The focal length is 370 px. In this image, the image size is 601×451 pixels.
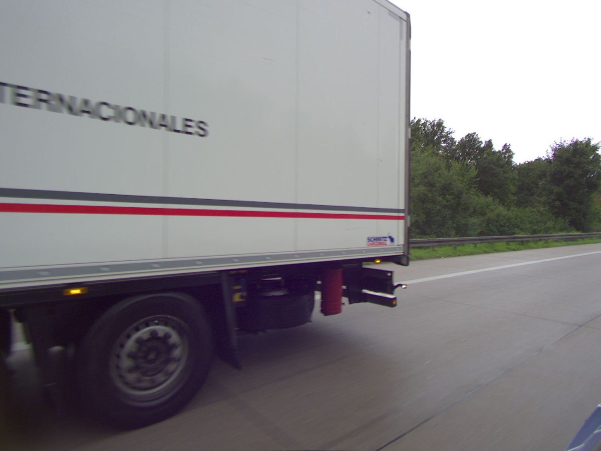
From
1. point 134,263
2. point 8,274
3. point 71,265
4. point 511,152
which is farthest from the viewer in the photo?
point 511,152

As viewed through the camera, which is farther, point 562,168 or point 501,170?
point 501,170

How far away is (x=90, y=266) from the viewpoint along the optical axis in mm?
2318

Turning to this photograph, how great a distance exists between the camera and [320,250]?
3526mm

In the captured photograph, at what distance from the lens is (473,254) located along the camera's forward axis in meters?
17.1

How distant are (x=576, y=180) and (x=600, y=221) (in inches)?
447

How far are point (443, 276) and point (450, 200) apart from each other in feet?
58.1

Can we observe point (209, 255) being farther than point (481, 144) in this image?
No

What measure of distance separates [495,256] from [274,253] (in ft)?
49.6

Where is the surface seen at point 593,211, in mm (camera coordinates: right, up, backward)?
(30542, 1355, -38038)

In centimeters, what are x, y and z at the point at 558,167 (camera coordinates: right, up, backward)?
(2626, 568, -3713)

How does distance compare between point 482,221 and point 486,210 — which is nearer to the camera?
point 482,221

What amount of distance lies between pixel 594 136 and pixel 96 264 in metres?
49.7

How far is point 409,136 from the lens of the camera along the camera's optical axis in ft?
15.2

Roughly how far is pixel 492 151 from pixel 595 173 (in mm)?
36666

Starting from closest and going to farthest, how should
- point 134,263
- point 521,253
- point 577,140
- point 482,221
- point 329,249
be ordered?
point 134,263
point 329,249
point 521,253
point 482,221
point 577,140

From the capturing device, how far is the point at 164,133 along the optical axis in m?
2.71

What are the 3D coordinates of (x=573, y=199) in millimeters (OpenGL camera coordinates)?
(27699, 2575, -37116)

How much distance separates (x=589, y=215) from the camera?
37699mm

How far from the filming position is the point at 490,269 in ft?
37.7

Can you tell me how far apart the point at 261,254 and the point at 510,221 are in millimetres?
31524

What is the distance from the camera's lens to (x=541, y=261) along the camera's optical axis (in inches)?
548

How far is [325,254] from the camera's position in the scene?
3652 mm
